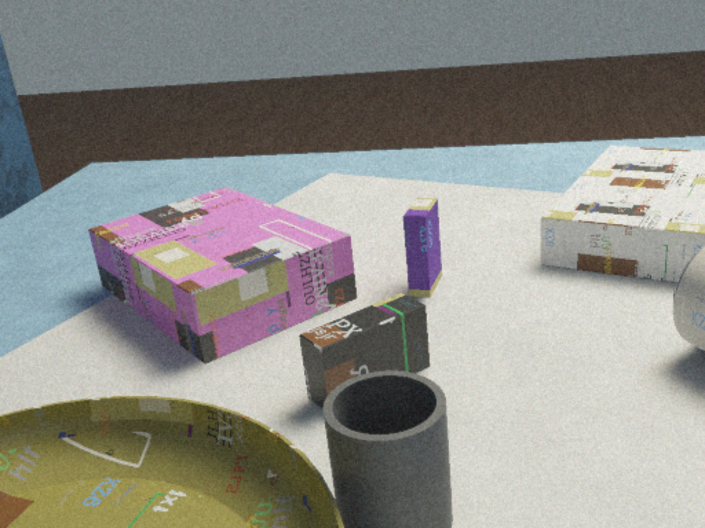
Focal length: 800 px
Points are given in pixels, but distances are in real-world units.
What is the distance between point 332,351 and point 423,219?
5.5 inches
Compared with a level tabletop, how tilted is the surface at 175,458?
32°
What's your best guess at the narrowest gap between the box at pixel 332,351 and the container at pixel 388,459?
2.5 inches
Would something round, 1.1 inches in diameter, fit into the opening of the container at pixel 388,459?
yes
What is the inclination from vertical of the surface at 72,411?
7°
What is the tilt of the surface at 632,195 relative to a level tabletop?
0°
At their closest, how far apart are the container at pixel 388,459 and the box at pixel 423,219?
7.4 inches
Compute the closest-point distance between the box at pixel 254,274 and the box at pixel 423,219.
1.4 inches
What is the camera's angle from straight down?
67°
